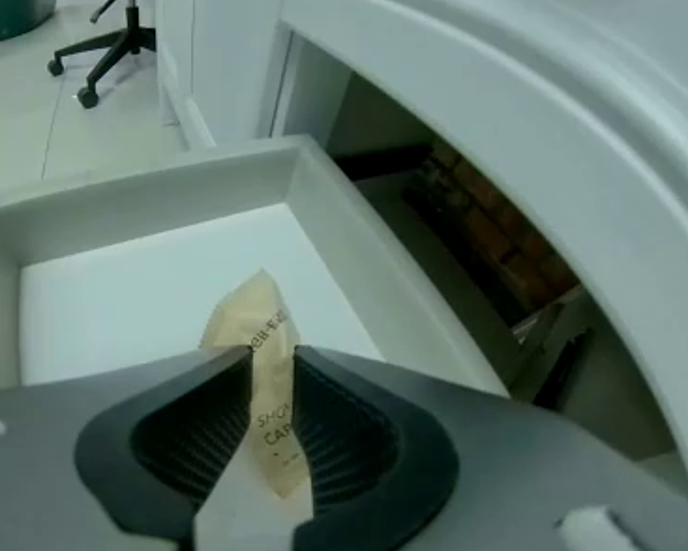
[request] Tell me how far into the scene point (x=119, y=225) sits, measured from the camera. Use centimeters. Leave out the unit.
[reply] 14.5
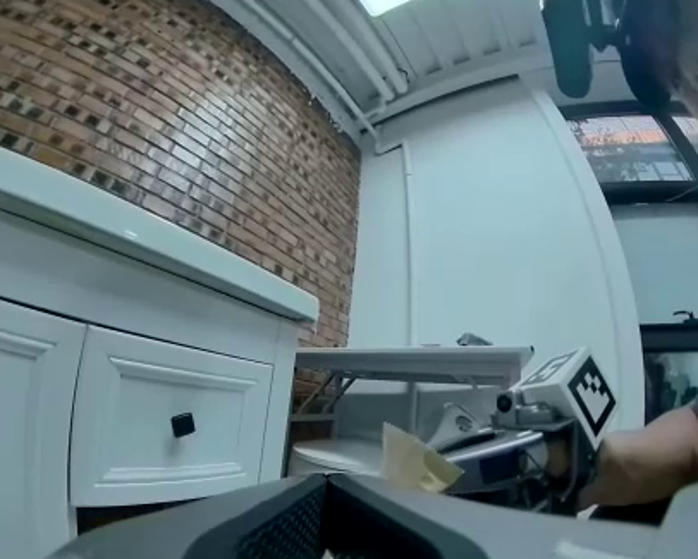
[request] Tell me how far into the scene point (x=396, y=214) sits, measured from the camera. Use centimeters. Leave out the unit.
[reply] 155.1
